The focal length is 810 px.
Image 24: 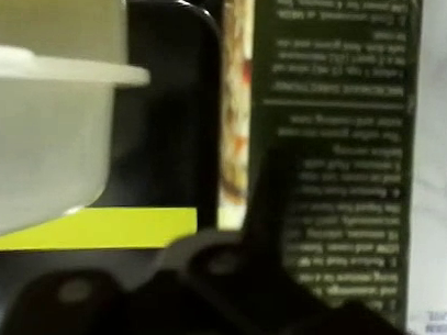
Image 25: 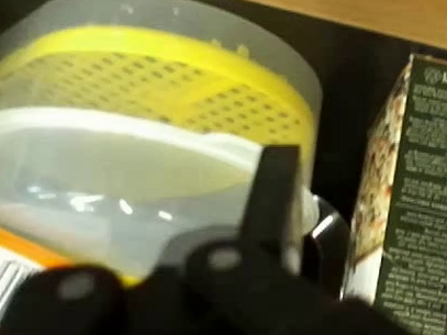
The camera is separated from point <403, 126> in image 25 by 364 millimeters.
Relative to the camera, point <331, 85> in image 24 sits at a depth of 165 millimeters.
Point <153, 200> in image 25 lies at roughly 356 millimeters from the camera.
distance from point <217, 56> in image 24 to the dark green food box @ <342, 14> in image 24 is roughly 242 millimeters
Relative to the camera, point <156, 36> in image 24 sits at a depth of 402 millimeters.
